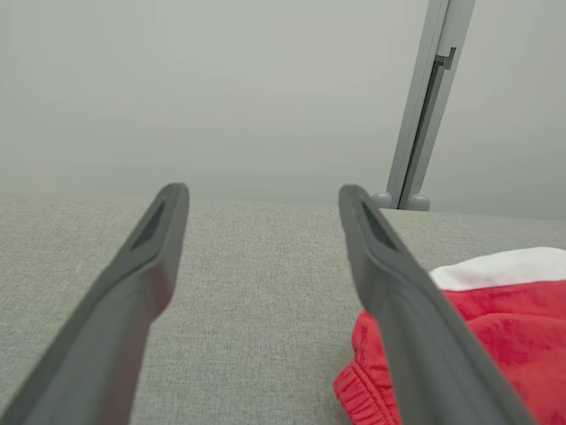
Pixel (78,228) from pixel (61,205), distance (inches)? 2.3
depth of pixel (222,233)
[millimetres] 359
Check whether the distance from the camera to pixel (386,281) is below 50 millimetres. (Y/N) N.
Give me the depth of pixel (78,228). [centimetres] 35.4
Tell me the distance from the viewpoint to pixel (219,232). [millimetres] 361
